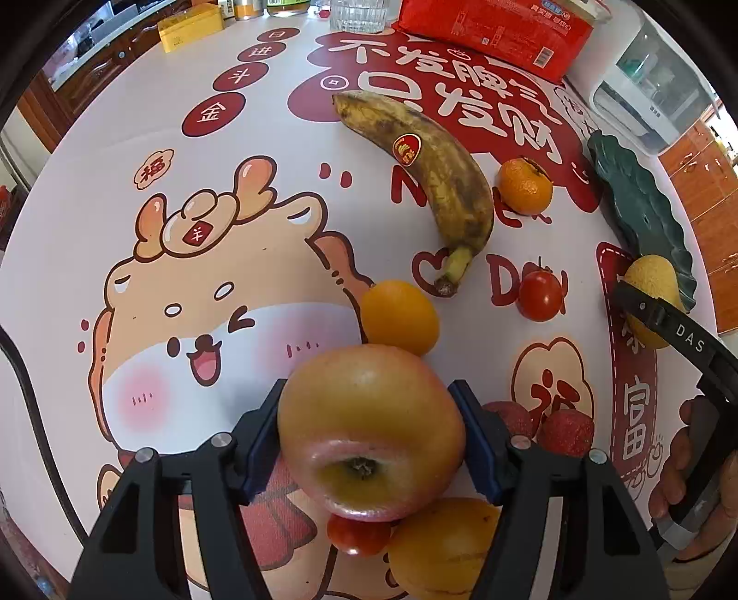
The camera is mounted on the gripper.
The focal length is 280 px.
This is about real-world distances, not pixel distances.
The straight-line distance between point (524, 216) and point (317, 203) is 14.0 centimeters.
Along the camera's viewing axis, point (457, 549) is 7.2 centimeters out.
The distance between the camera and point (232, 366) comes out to 12.3 centimeters.
